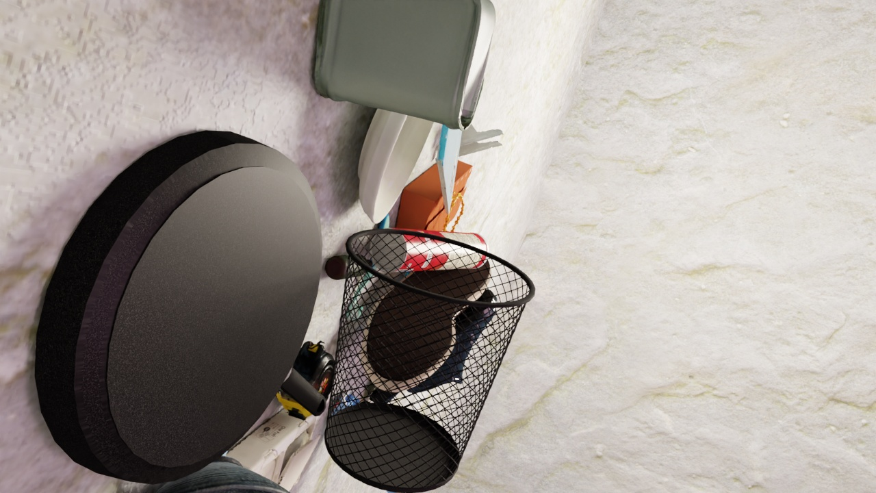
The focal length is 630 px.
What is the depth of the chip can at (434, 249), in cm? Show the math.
Edges: (368, 253), (487, 246)
True size parallel to the image plane ≈ 14.9 cm
Apparent size = √((487 - 368)² + (253 - 246)²) = 119 px
Depth = focal length · true size / apparent size = 630 · 14.9 / 119 = 78.9 cm
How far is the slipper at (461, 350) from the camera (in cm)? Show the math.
Edges: (375, 402), (494, 295)
True size parallel to the image plane ≈ 24.4 cm
Apparent size = √((494 - 375)² + (402 - 295)²) = 160 px
Depth = focal length · true size / apparent size = 630 · 24.4 / 160 = 96.1 cm
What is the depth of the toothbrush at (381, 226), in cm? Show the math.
Edges: (387, 213), (351, 320)
True size parallel to the image plane ≈ 13.5 cm
Apparent size = √((387 - 351)² + (320 - 213)²) = 113 px
Depth = focal length · true size / apparent size = 630 · 13.5 / 113 = 75.3 cm
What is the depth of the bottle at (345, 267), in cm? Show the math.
Edges: (323, 269), (362, 269)
True size parallel to the image plane ≈ 4.2 cm
Apparent size = 362 - 323 = 39 px
Depth = focal length · true size / apparent size = 630 · 4.2 / 39 = 67.8 cm
